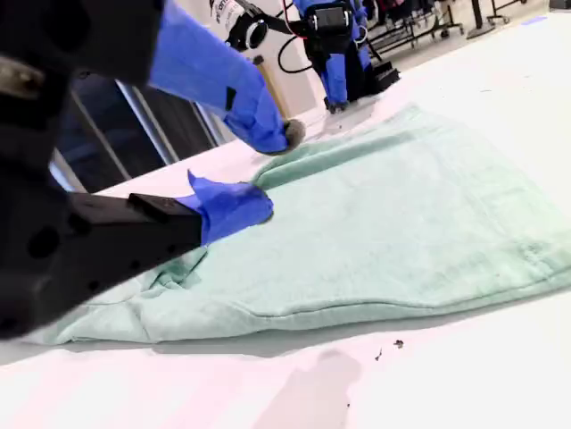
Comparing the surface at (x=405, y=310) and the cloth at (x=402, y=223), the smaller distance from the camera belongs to the surface at (x=405, y=310).
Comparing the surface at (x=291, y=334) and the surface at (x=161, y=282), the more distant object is the surface at (x=161, y=282).
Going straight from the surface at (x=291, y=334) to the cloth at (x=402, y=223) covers seven centimetres.
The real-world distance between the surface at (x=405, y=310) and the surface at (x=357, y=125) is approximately twenty-seven centimetres.
